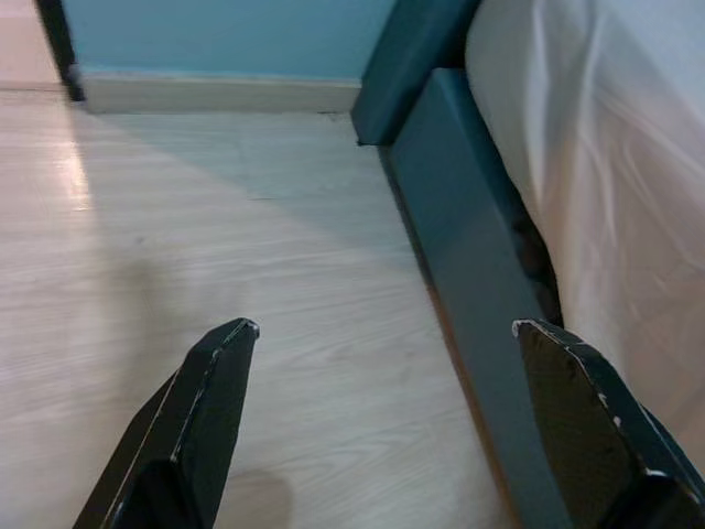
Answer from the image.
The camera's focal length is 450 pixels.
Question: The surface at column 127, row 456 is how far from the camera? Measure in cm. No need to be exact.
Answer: Around 7 cm

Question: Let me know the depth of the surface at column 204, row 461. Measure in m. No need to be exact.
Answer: Around 0.07 m

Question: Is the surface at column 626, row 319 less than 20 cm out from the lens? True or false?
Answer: False

